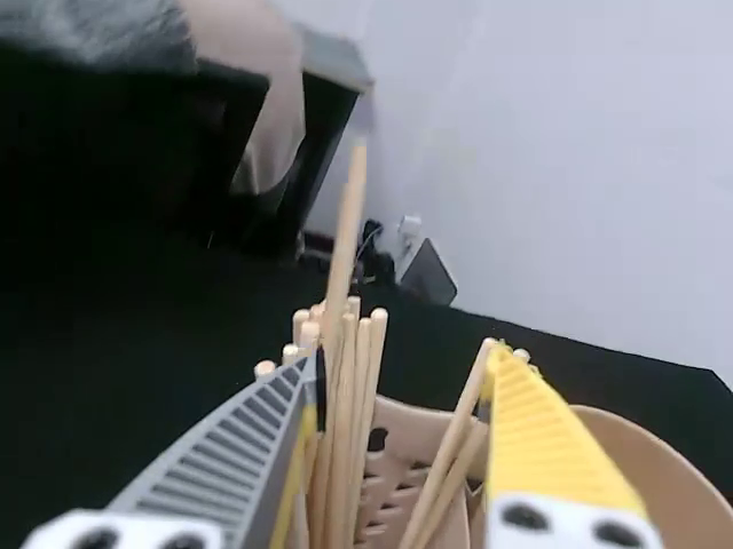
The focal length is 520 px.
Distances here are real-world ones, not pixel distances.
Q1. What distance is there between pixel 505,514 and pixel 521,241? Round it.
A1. Roughly 1.08 m.

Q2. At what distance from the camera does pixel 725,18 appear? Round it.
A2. Depth: 0.79 m.

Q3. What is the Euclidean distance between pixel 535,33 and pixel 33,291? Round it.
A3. approx 1.15 m

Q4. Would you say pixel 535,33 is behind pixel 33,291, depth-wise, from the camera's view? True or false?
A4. True

